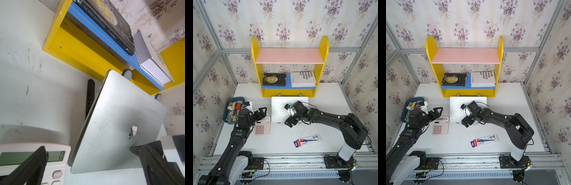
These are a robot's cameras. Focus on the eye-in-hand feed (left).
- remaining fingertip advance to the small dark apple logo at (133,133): 14.0 centimeters
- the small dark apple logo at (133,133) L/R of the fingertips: Right
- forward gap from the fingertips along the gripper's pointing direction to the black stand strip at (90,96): 24.3 centimeters
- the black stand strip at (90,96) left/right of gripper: Left
